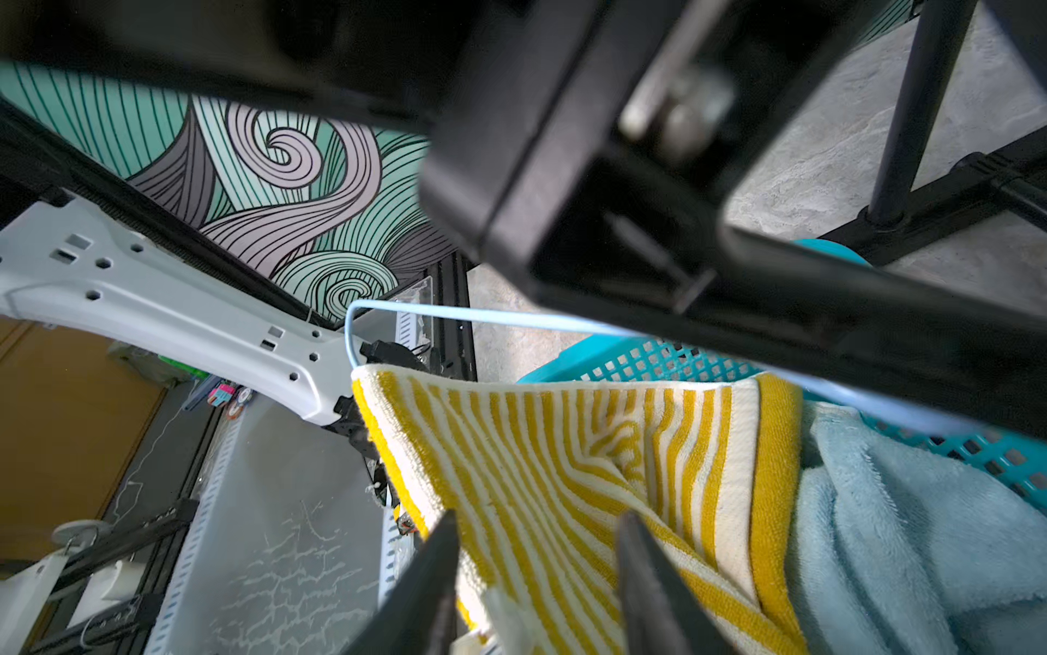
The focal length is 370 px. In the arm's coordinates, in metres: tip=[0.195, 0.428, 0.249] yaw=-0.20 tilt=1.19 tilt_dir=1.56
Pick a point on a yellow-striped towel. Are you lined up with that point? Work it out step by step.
Yellow-striped towel: pixel (540, 458)
Where the gripper would land if lowered vertically: (674, 609)
Error right in the image ≈ -0.030 m
Error up in the image ≈ 0.048 m
Image right, in the arm's axes = (cos(yaw), sin(yaw)) = (cos(-0.20), sin(-0.20)) = (0.980, -0.199)
Image up, in the arm's axes = (-sin(yaw), cos(yaw)) = (0.199, 0.980)
Move = error right × image right + error up × image up = -0.030 × (0.980, -0.199) + 0.048 × (0.199, 0.980) = (-0.020, 0.053) m
Goal = tip + move = (0.195, 0.428) + (-0.020, 0.053) = (0.175, 0.481) m
Length of the move = √((-0.020)² + 0.053²) = 0.057 m
Lined up (within 0.02 m)? 0.057 ≥ 0.02, so no
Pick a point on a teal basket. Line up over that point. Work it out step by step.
Teal basket: pixel (601, 358)
Where the gripper would land if lowered vertically: (674, 609)
Error right in the image ≈ -0.008 m
Error up in the image ≈ 0.139 m
Image right, in the arm's axes = (cos(yaw), sin(yaw)) = (cos(-0.20), sin(-0.20)) = (0.980, -0.199)
Image up, in the arm's axes = (-sin(yaw), cos(yaw)) = (0.199, 0.980)
Move = error right × image right + error up × image up = -0.008 × (0.980, -0.199) + 0.139 × (0.199, 0.980) = (0.020, 0.138) m
Goal = tip + move = (0.195, 0.428) + (0.020, 0.138) = (0.215, 0.566) m
Length of the move = √(0.020² + 0.138²) = 0.139 m
Lined up before the move (within 0.02 m)? 0.139 ≥ 0.02, so no
